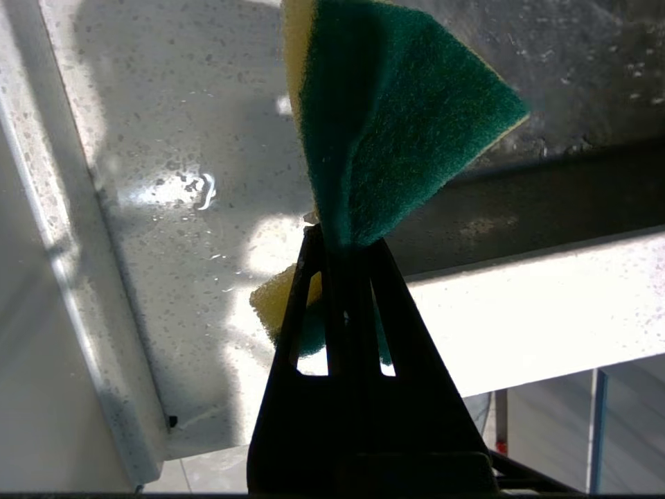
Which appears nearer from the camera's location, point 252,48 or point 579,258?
point 252,48

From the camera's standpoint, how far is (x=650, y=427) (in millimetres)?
800

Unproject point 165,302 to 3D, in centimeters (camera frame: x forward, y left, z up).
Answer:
(27.4, 10.5, -3.3)

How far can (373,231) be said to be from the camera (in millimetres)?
106

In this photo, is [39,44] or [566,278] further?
[566,278]

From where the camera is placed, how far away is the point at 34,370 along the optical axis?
7.12 inches

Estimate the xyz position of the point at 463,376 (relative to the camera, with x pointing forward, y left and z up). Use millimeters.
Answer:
(330, -93, -92)

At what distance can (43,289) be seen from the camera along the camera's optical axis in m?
0.199

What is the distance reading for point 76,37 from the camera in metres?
0.224

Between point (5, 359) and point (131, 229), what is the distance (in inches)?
4.30

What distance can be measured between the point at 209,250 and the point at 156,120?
0.080 m

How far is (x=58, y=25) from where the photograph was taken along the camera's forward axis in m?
0.221

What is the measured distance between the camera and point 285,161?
26.3cm

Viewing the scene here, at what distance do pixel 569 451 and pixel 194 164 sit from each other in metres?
1.140

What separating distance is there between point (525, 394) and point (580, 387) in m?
0.255

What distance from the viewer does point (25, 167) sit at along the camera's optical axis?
0.197 metres

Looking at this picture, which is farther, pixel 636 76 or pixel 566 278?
pixel 636 76
